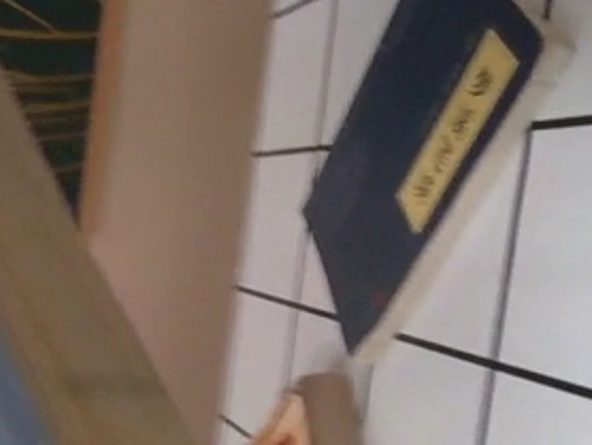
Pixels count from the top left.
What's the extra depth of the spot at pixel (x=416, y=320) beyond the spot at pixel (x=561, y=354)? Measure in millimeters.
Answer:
With the spot at pixel (x=561, y=354) set to zero depth, the spot at pixel (x=416, y=320) sits at 93 mm.
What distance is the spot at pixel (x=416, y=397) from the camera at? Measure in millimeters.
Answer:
The spot at pixel (x=416, y=397) sits 408 mm from the camera.
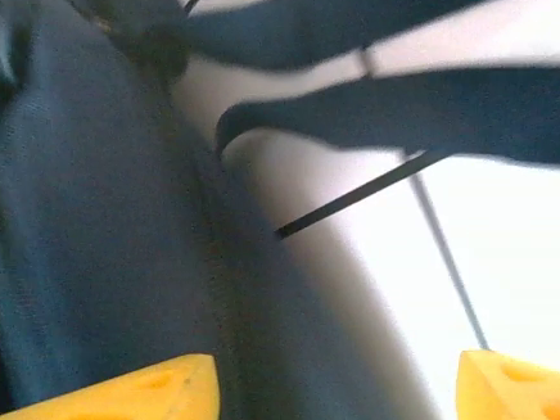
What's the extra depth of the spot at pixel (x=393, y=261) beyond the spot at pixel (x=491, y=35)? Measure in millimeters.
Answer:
With the spot at pixel (x=491, y=35) set to zero depth, the spot at pixel (x=393, y=261) sits at 32 mm.
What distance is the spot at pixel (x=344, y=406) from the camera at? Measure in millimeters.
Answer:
The spot at pixel (x=344, y=406) sits 167 mm from the camera.
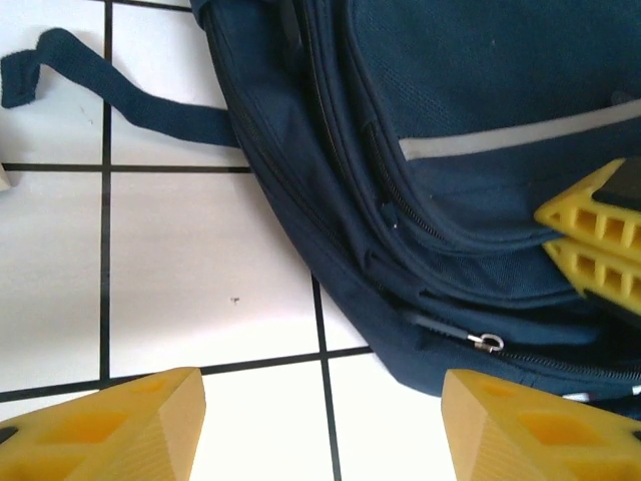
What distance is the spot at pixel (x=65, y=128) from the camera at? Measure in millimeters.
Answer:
The spot at pixel (x=65, y=128) sits 187 mm from the camera.
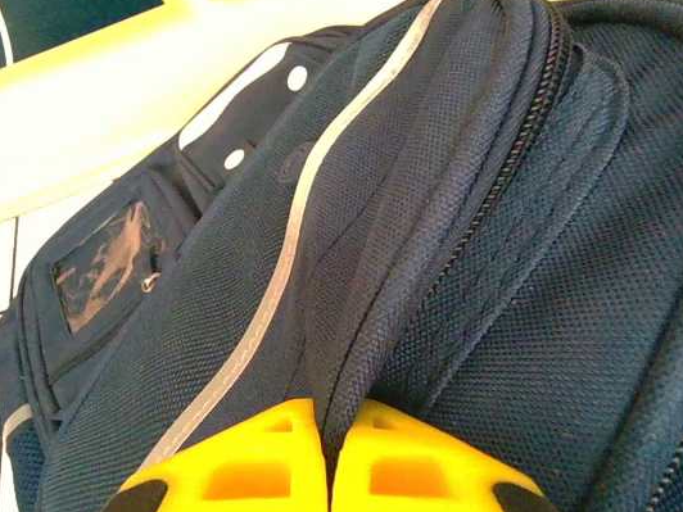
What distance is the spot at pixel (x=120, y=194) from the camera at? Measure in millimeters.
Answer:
The spot at pixel (x=120, y=194) sits 359 mm from the camera.
